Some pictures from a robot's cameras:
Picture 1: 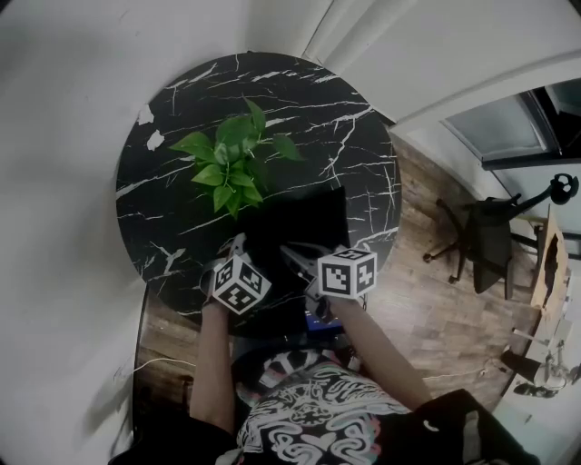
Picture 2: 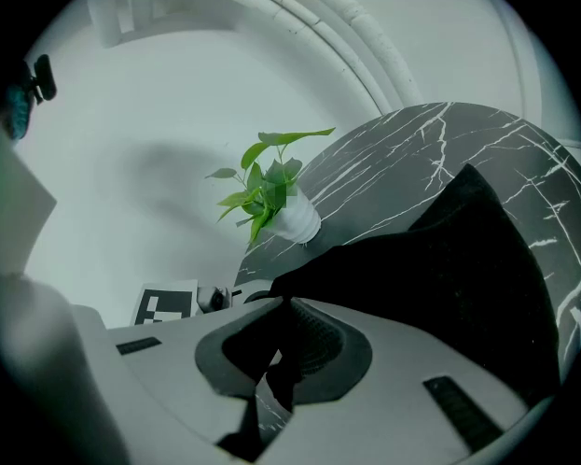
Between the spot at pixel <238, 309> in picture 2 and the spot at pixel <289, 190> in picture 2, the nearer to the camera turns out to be the spot at pixel <238, 309> in picture 2.
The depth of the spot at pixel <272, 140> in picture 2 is twenty-two centimetres.
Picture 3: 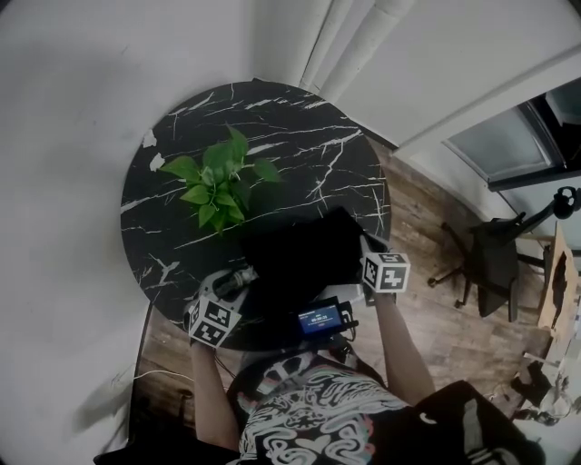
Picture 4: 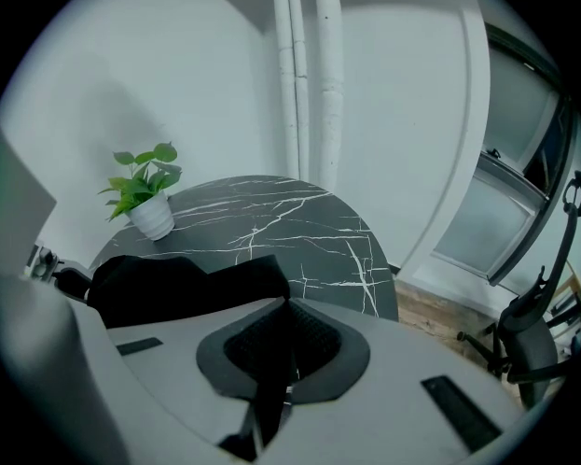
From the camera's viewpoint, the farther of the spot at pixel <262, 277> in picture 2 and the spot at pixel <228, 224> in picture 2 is the spot at pixel <228, 224> in picture 2.
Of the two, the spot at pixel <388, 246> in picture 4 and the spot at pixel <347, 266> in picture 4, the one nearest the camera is the spot at pixel <347, 266> in picture 4.
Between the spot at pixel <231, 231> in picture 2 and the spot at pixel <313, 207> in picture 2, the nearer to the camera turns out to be the spot at pixel <313, 207> in picture 2.
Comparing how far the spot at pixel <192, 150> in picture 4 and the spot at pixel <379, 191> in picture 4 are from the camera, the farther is the spot at pixel <379, 191> in picture 4.
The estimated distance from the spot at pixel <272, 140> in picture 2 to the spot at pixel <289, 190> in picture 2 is ten centimetres.
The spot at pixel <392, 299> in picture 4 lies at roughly fifteen centimetres from the camera.
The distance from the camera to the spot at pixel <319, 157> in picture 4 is fifty-six centimetres.
